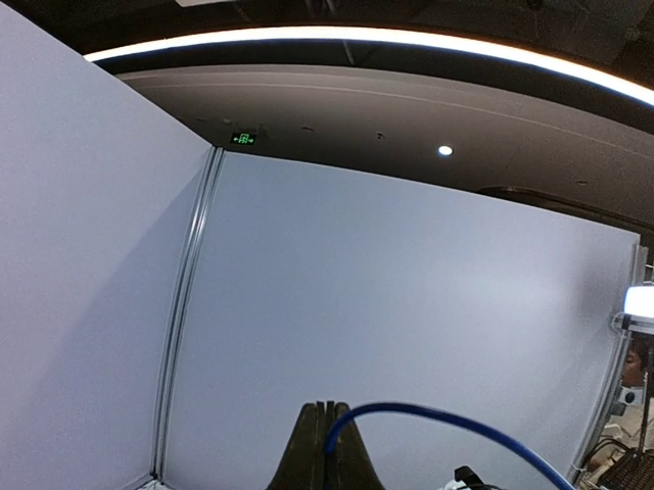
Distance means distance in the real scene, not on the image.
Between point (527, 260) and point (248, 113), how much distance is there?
305.6 centimetres

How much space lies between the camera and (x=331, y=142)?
11.197 ft

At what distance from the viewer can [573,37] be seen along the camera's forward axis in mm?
1523

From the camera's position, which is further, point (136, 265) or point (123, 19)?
point (123, 19)

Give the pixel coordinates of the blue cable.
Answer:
(428,413)

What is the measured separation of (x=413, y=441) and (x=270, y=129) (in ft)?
10.679

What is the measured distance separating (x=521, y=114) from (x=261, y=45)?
2028mm

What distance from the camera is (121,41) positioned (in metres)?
2.523

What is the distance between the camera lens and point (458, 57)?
6.710ft

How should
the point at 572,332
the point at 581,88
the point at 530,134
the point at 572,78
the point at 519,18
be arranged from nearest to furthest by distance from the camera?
the point at 572,332
the point at 572,78
the point at 519,18
the point at 581,88
the point at 530,134

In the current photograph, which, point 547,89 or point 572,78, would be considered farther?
point 547,89

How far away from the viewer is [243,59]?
2.457 metres

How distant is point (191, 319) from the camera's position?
2.721 ft

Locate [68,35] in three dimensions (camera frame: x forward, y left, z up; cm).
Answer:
(255.0, 269.3, 216.9)

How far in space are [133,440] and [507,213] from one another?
1.057 meters

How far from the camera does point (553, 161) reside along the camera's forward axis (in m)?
2.474

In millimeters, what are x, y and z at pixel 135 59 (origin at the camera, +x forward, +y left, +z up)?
(2819, 1887, 1810)

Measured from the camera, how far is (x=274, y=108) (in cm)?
298.4
